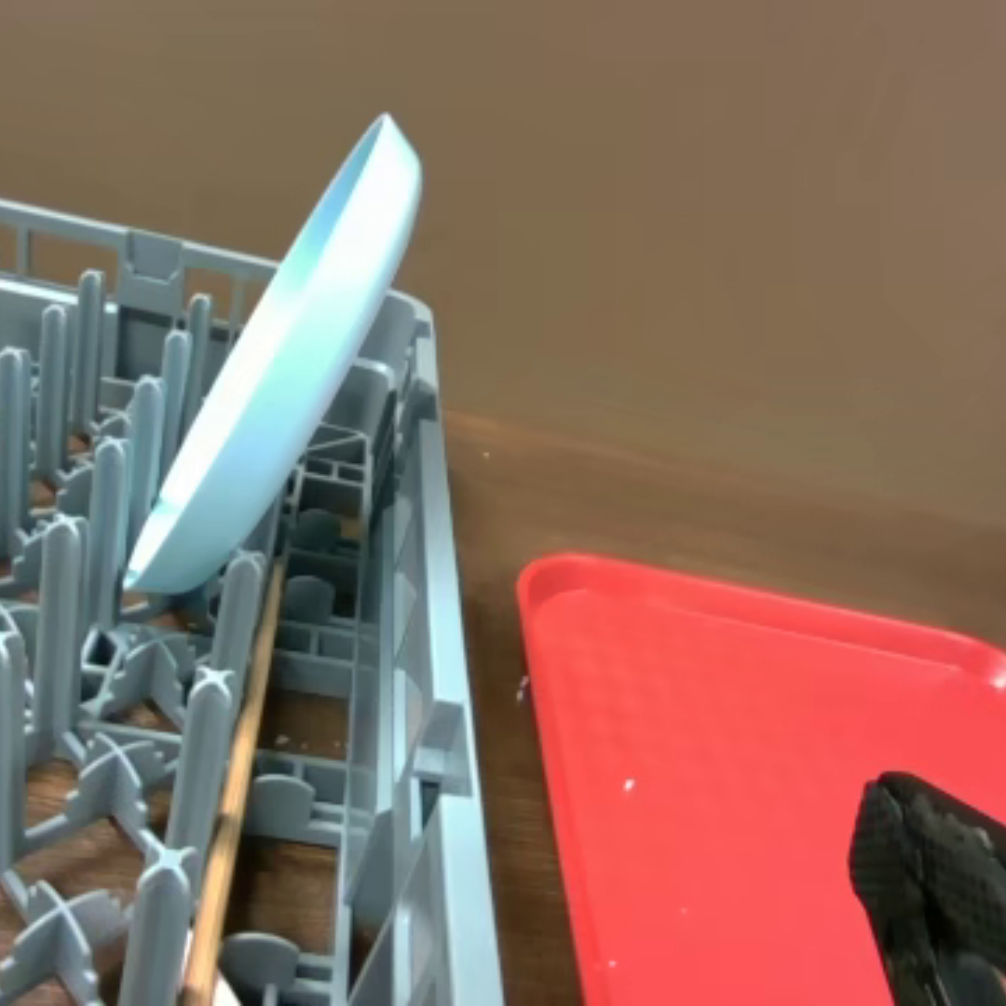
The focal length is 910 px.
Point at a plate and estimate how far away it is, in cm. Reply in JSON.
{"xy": [269, 401], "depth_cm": 23.6}
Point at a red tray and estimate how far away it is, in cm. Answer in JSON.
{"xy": [733, 700], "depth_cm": 41.0}
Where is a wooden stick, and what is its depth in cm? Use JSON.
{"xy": [219, 867], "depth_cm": 22.9}
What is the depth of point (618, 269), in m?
0.583
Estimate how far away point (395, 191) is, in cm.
25.7
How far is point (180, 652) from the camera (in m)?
0.318
